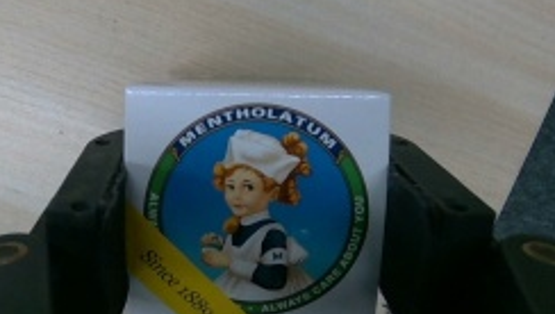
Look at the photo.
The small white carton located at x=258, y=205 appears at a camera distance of 8.3 cm.
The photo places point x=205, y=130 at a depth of 8.2 cm.
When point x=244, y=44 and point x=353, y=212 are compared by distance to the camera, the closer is point x=353, y=212.
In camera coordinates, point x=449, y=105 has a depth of 15.9 cm.
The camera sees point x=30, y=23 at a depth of 13.6 cm.
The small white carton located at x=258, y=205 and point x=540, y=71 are 11.9 cm apart.
